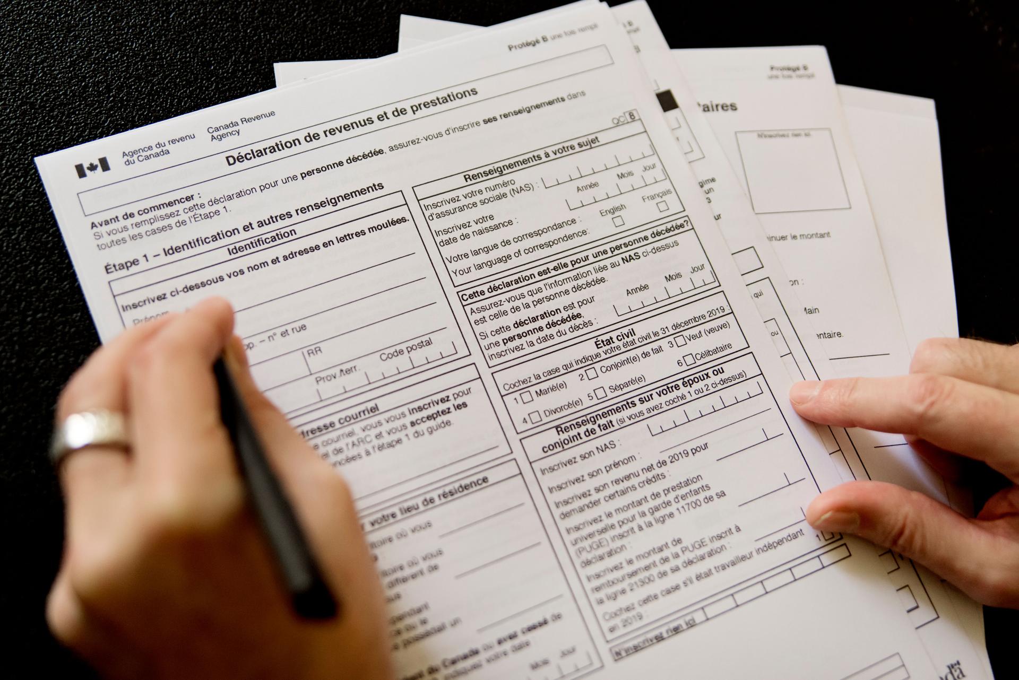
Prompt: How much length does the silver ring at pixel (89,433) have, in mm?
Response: At full length, the silver ring at pixel (89,433) measures close to 24 millimeters.

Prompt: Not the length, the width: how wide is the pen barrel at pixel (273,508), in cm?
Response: The pen barrel at pixel (273,508) measures 1.0 centimeters across.

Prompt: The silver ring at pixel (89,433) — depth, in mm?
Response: The z-distance from the camera to the silver ring at pixel (89,433) is 245 millimeters.

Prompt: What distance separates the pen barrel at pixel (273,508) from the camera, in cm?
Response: Along the camera's viewing axis, the pen barrel at pixel (273,508) is 22.6 centimeters out.

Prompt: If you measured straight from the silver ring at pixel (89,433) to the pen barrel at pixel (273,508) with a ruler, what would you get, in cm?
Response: The distance of the silver ring at pixel (89,433) from the pen barrel at pixel (273,508) is about 6.8 centimeters.

